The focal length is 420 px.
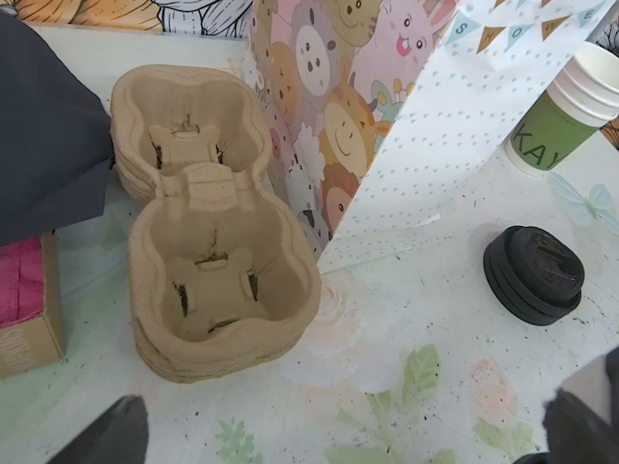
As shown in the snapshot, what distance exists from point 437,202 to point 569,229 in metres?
0.262

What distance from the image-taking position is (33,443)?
0.831 feet

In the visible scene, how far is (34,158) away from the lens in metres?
0.288

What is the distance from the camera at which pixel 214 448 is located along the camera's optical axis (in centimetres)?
27.3

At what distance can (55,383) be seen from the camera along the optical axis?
0.884ft

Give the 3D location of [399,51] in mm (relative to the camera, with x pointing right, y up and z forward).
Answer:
(46, 87, 202)

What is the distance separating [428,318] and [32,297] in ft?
0.915

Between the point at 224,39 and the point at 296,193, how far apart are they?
0.805ft

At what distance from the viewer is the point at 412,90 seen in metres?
0.204

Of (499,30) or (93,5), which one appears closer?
(499,30)

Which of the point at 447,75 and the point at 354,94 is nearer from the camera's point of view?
the point at 447,75

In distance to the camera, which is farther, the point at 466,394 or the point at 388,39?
the point at 466,394

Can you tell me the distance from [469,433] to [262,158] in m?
0.244

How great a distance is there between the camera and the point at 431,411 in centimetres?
31.9

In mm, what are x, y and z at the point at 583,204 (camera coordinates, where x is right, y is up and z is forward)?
(359, 34, 511)

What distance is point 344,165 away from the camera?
0.268 meters

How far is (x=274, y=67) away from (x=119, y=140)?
12.8 centimetres

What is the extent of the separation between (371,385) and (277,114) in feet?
0.704

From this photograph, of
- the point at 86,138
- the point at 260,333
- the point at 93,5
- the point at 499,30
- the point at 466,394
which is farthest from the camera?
the point at 93,5

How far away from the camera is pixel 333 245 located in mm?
317

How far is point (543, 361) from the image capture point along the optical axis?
367 mm

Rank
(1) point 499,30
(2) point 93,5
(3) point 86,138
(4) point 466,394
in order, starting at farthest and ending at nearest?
(2) point 93,5 → (4) point 466,394 → (3) point 86,138 → (1) point 499,30

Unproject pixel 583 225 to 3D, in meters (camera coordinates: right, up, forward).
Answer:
(0.339, 0.008, 0.485)
